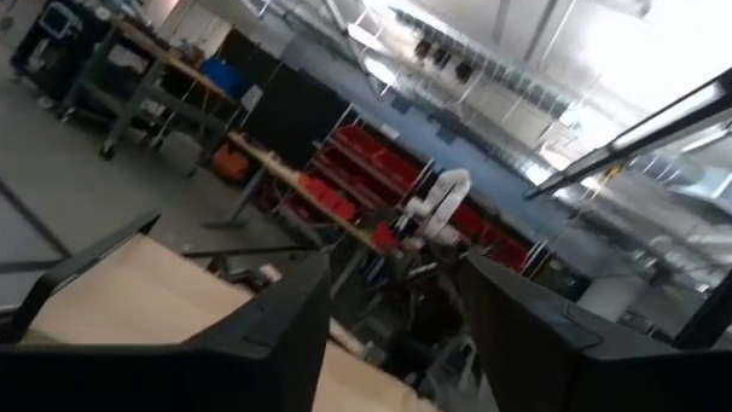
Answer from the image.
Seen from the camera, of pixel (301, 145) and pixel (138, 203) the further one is pixel (301, 145).
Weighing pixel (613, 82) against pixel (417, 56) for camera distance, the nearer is pixel (613, 82).
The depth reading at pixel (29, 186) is 7.1 ft.
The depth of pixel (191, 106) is 10.7 ft.
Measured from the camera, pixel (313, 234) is 11.6 ft away.
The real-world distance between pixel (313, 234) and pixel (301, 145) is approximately 2.6 ft.
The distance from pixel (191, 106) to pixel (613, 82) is 10.6 ft.
